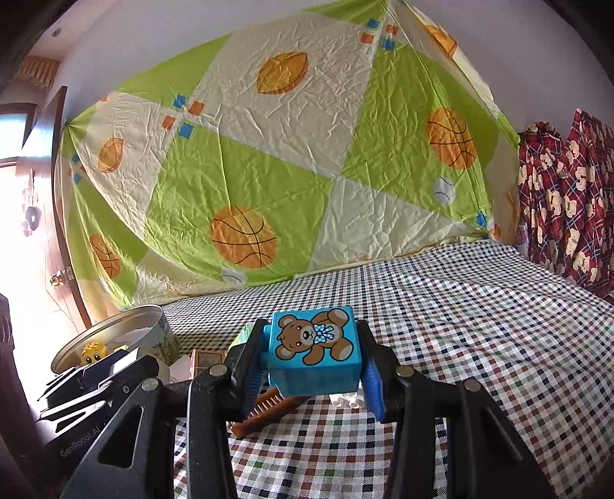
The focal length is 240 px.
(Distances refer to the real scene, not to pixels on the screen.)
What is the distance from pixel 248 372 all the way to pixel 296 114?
0.53m

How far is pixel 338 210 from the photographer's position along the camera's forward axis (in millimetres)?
504

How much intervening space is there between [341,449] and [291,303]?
318 mm

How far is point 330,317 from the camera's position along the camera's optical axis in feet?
0.34

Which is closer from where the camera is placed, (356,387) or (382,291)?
(356,387)

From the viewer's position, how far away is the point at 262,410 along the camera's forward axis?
17.6 centimetres

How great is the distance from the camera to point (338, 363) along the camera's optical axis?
0.08 metres

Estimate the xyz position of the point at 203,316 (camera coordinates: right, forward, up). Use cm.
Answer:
(-23.0, 46.8, -11.2)

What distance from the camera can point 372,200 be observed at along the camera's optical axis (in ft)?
1.61

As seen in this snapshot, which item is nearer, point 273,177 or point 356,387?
point 356,387

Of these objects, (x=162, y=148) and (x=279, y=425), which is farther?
(x=162, y=148)

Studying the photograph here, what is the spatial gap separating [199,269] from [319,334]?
22.07 inches

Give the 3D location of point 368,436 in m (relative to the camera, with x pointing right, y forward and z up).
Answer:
(0.045, 0.139, -0.129)

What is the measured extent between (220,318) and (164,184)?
1.224 ft

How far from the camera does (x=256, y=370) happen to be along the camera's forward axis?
8.2 centimetres

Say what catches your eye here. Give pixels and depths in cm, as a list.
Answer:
- bear block (315,345): 9.2 cm

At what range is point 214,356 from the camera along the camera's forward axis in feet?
0.79

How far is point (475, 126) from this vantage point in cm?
41.5
